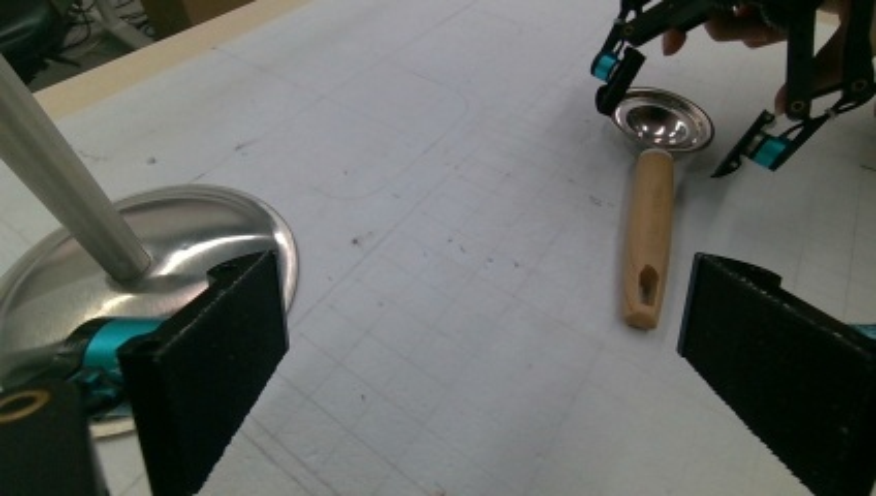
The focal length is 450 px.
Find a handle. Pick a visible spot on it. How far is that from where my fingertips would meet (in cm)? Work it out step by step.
Where the fingertips would meet: at (476, 277), depth ≈ 11.4 cm
Handle: at (649, 222), depth ≈ 24.2 cm
Forward = object depth - fingertip depth = 24.2 - 11.4 = 12.8 cm
Right of the fingertips ≈ 10.5 cm
Down from the fingertips ≈ -2.2 cm
Distance = sqrt(forward^2 + right^2 + down^2) = sqrt(12.8^2 + 10.5^2 + (-2.2)^2) = 16.7 cm
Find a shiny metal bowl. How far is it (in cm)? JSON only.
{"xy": [658, 118], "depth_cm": 31.6}
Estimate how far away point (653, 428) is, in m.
0.19
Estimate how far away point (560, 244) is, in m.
0.25
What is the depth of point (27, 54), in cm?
90.1
